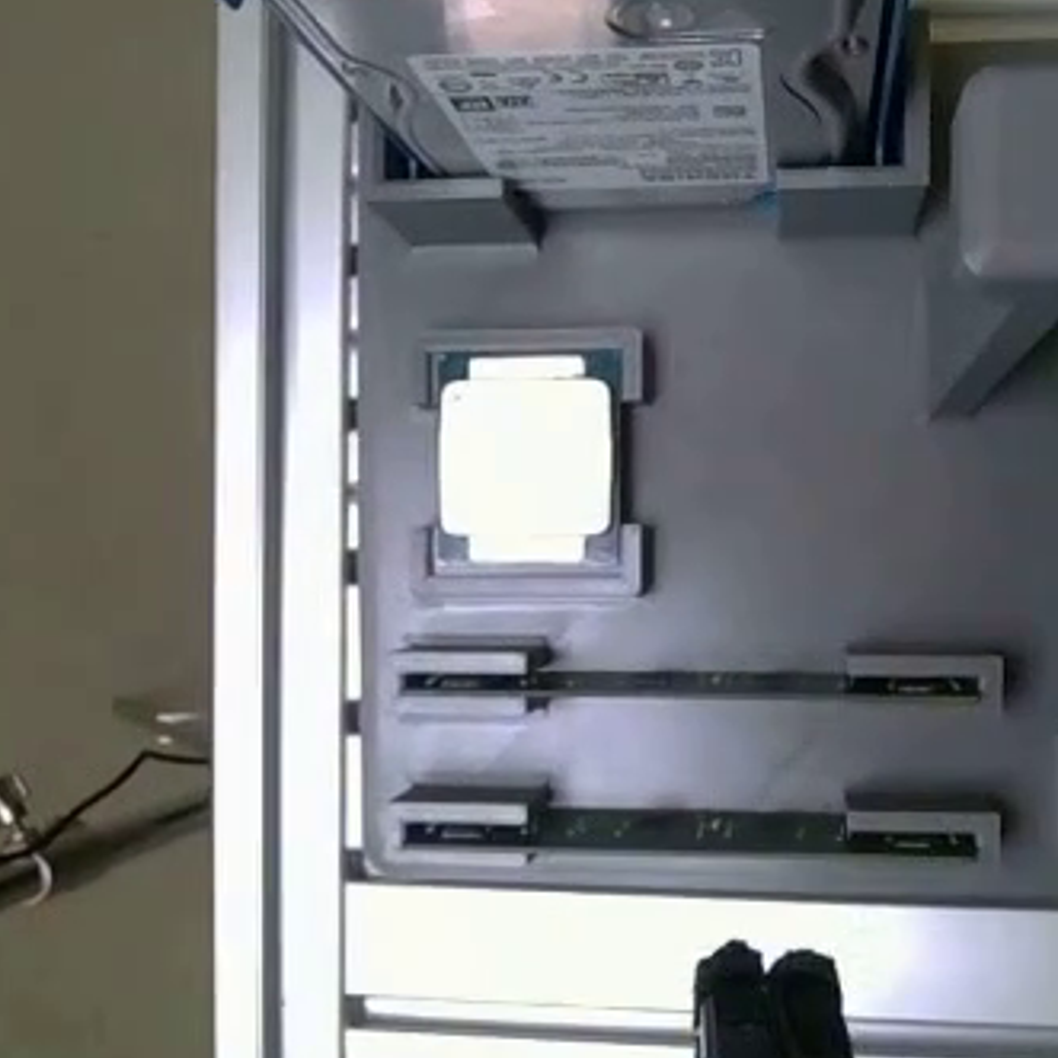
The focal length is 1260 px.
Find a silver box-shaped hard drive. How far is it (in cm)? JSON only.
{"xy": [586, 36], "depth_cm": 20.9}
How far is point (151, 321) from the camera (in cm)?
123.3
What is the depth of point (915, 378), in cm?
30.4
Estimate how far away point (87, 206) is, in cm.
124.0
